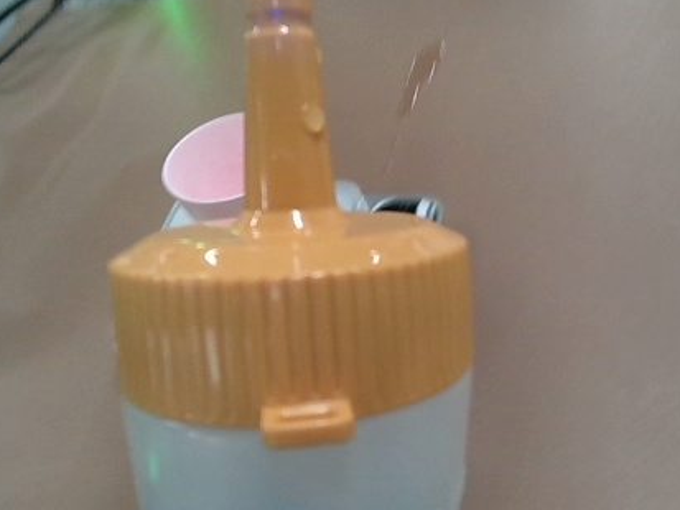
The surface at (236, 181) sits 35.1 cm from the camera.
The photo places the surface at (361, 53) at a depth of 62.4 cm.
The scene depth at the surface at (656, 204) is 41.6 cm.
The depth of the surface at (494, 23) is 60.2 cm.
